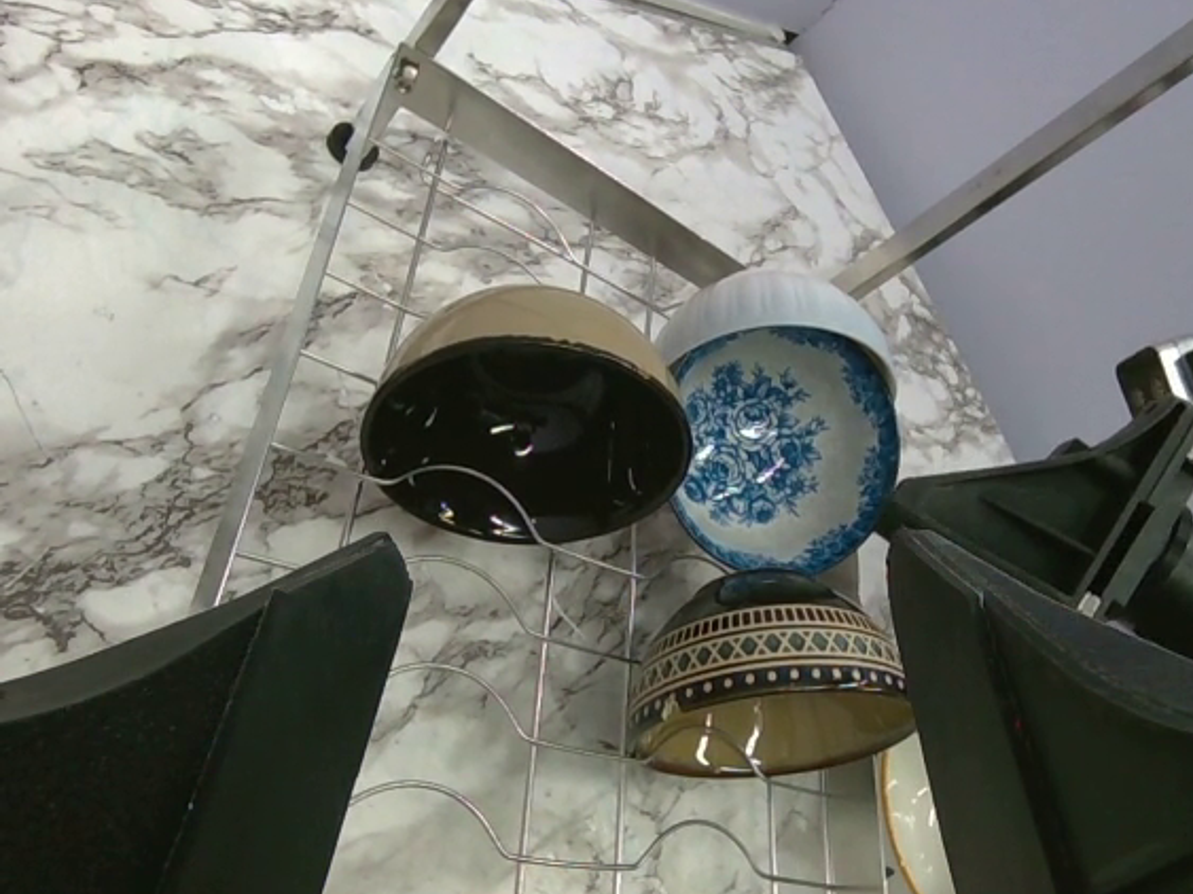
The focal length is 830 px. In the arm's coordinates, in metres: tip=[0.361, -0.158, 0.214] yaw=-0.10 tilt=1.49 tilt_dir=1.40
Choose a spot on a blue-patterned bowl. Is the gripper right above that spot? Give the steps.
Blue-patterned bowl: at (789, 407)
Where the gripper would land: (274, 758)
Gap right in the picture: about 0.149 m
Gap up in the picture: about 0.154 m
Picture right, in the arm's axes = (cos(yaw), sin(yaw)) = (cos(-0.10), sin(-0.10)) = (0.995, -0.100)
Picture up, in the arm's axes = (-sin(yaw), cos(yaw)) = (0.100, 0.995)
Move = gap right * picture right + gap up * picture up = 0.149 * (0.995, -0.100) + 0.154 * (0.100, 0.995) = (0.164, 0.138) m
New position = tip + move = (0.361, -0.158) + (0.164, 0.138) = (0.525, -0.020) m
Distance to move = sqrt(0.164^2 + 0.138^2) = 0.214 m
Lined up (within 0.02 m)? 0.214 >= 0.02, so no
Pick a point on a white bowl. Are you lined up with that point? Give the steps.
White bowl: at (759, 297)
Where the gripper would land: (274, 758)
Gap right in the picture: about 0.108 m
Gap up in the picture: about 0.177 m
Picture right, in the arm's axes = (cos(yaw), sin(yaw)) = (cos(-0.10), sin(-0.10)) = (0.995, -0.100)
Picture up, in the arm's axes = (-sin(yaw), cos(yaw)) = (0.100, 0.995)
Move = gap right * picture right + gap up * picture up = 0.108 * (0.995, -0.100) + 0.177 * (0.100, 0.995) = (0.125, 0.165) m
New position = tip + move = (0.361, -0.158) + (0.125, 0.165) = (0.486, 0.007) m
Distance to move = sqrt(0.125^2 + 0.165^2) = 0.207 m
Lined up (within 0.02 m)? 0.207 >= 0.02, so no
